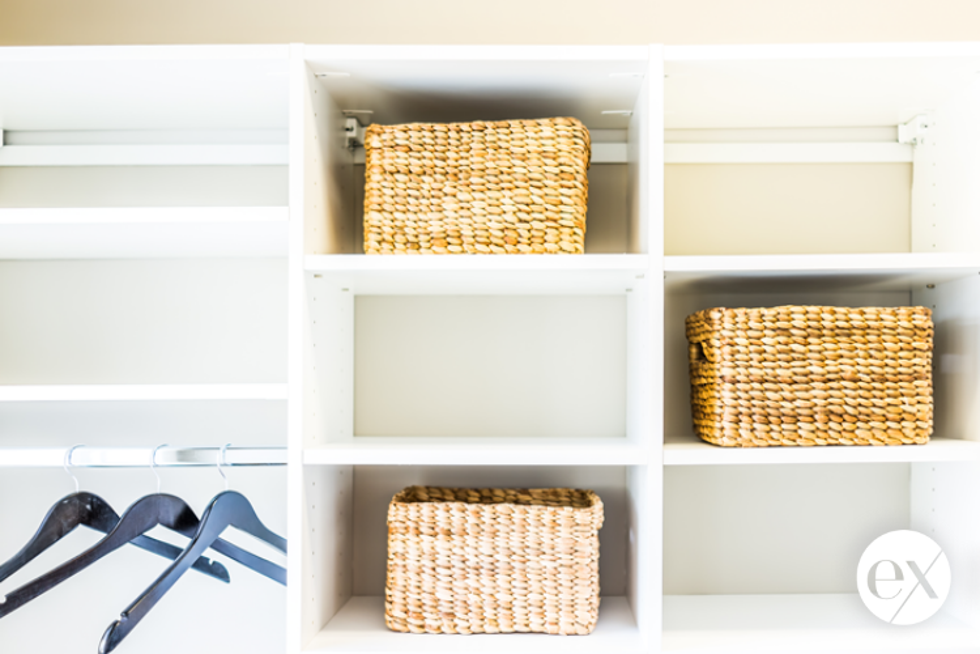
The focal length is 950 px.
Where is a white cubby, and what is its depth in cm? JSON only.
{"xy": [478, 98], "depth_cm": 164.8}
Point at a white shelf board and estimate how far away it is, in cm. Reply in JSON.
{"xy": [478, 275], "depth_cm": 159.8}
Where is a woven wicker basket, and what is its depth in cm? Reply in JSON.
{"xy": [812, 374], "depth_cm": 154.9}
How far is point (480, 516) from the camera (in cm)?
158.4
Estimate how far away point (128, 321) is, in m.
1.887
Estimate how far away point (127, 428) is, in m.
1.883
